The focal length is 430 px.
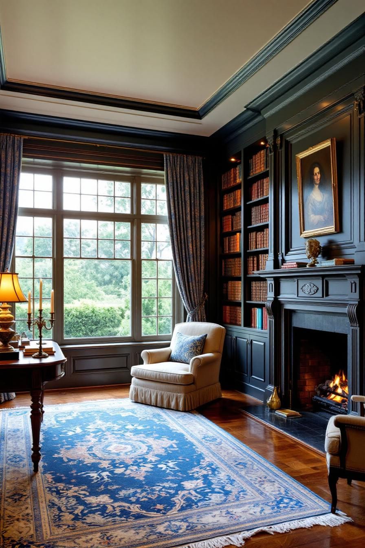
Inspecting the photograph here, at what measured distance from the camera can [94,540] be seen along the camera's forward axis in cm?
232

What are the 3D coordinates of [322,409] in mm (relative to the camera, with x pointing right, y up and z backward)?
(1488, -1449, -4594)

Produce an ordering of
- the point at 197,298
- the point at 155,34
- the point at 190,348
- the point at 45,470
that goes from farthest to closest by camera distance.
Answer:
1. the point at 197,298
2. the point at 190,348
3. the point at 155,34
4. the point at 45,470

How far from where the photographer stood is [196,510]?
104 inches

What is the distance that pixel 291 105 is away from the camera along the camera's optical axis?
180 inches

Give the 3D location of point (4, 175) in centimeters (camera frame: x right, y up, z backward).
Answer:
(-224, 123, -543)

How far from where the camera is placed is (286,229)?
15.3ft

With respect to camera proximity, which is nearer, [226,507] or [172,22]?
[226,507]

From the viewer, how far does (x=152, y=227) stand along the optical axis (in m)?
6.46

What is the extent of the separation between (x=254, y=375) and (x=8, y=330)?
10.1 ft

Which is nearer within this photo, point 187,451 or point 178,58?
point 187,451

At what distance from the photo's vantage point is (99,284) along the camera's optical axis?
616 cm

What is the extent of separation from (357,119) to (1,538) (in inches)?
155

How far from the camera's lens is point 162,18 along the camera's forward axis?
11.8 feet

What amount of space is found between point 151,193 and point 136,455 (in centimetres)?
398

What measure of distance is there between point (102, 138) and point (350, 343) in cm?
417

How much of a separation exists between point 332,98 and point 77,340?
4298 millimetres

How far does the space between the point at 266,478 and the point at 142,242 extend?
4.01 meters

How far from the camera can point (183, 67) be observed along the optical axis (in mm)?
4434

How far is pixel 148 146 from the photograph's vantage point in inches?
241

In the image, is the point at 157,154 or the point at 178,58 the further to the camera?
the point at 157,154

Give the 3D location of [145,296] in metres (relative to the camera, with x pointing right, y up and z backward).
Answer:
(-0.54, -0.33, -6.37)

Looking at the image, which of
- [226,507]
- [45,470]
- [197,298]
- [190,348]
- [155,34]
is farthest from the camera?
[197,298]
